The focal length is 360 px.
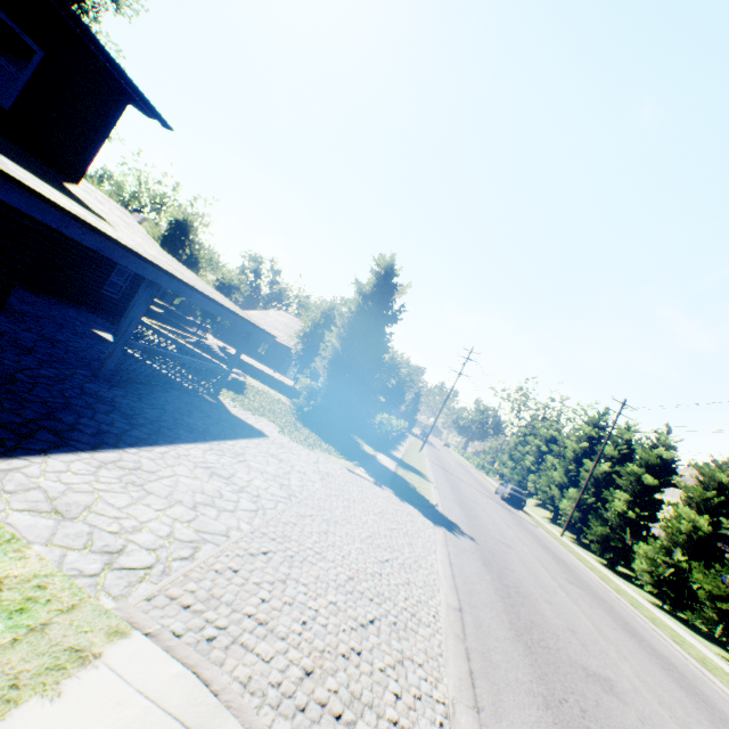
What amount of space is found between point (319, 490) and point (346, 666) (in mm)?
5325

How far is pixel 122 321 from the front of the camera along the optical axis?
1444 cm

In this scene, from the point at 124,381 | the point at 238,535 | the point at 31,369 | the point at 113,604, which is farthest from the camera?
the point at 124,381

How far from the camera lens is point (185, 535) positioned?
4.54 m

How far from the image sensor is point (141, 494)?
4.91 metres

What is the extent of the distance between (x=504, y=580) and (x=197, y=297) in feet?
35.5

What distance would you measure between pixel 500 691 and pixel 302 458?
24.5ft

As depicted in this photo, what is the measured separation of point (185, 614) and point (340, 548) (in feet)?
10.9

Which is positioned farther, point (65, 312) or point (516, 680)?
point (65, 312)

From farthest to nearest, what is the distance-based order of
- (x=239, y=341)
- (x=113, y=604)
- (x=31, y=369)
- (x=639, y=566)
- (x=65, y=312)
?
(x=239, y=341) → (x=639, y=566) → (x=65, y=312) → (x=31, y=369) → (x=113, y=604)

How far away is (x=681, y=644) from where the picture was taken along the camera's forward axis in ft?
42.4

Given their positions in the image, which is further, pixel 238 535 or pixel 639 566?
pixel 639 566

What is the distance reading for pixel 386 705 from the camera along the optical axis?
3537mm

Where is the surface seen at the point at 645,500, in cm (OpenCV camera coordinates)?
(1949, 945, 2530)

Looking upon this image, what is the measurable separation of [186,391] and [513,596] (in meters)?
10.8

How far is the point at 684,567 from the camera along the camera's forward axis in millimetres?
19062

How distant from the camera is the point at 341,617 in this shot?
14.6ft

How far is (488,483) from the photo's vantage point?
45969mm

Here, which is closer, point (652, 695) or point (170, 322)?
point (652, 695)

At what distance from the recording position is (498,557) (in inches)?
461

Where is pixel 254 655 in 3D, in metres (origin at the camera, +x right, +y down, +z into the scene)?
(-0.99, 2.62, 3.28)

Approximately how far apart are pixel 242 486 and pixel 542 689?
18.7 ft

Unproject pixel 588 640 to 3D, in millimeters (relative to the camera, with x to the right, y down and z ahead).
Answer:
(5196, 6412, 8461)
